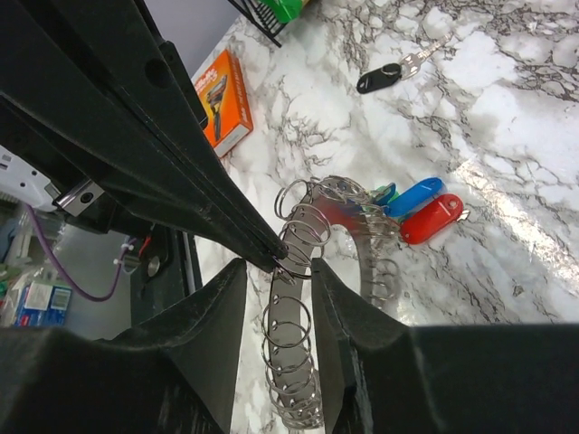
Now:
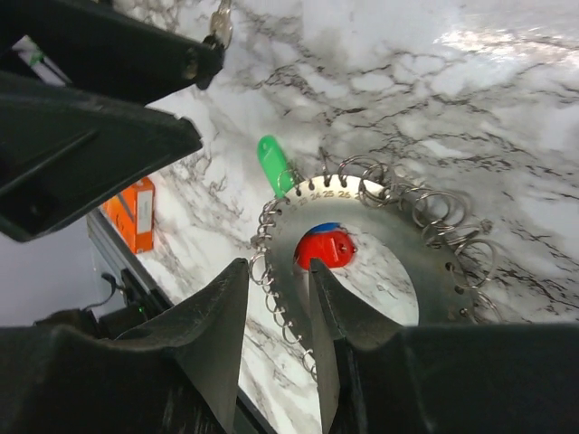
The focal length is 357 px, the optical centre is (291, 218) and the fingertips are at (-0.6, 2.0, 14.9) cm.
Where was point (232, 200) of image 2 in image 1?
[323, 176]
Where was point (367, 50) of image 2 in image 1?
[510, 144]
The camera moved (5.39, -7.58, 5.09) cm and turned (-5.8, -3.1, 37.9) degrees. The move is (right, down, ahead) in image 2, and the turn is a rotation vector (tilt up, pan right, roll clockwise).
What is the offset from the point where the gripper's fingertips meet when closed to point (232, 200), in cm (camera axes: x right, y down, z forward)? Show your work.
Same point in image 1: (323, 176)
Lens distortion: small
With the camera's turn undone = (323, 176) rotated by (5.8, 3.1, -37.9) degrees = (297, 124)
Shift in y = 124 - 200 = -76 px
Pixels from centre = 124 - 218 = -94 px
Depth = (focal length * move down - pixels from centre * move ahead) / shift = (357 * (-7.58) - (-94) * 5.09) / (-76) = (-2706.06 - (-478.46)) / (-76) = -2227.6 / (-76) = 29.3 cm
Right of the camera = (x - centre x) * depth / focal length = (232 - 291) * 29.3 / 357 = -4.8 cm
Down from the camera = (y - centre y) * depth / focal length = (200 - 218) * 29.3 / 357 = -1.5 cm
From the fingertips = (right, down, depth) - fingertips = (-4.8, -1.5, 29.3) - (-0.6, 2.0, 14.9) = (-4.2, -3.5, 14.4) cm
If I closed now, would that point be between the fingertips? no
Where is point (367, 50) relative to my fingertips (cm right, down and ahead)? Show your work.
Same point in image 1: (510, 144)
Lens distortion: small
With the camera's turn undone = (510, 144) rotated by (5.8, 3.1, -37.9) degrees = (435, -31)
Shift in y = -31 - 50 = -81 px
Pixels from centre = -31 - 218 = -249 px
Depth = (focal length * move down - pixels from centre * move ahead) / shift = (357 * (-7.58) - (-249) * 5.09) / (-81) = (-2706.06 - (-1267.41)) / (-81) = -1438.65 / (-81) = 17.8 cm
Right of the camera = (x - centre x) * depth / focal length = (367 - 291) * 17.8 / 357 = 3.8 cm
Down from the camera = (y - centre y) * depth / focal length = (50 - 218) * 17.8 / 357 = -8.4 cm
From the fingertips = (right, down, depth) - fingertips = (3.8, -8.4, 17.8) - (-0.6, 2.0, 14.9) = (4.4, -10.4, 2.9) cm
If I closed now, would that point be between the fingertips? no
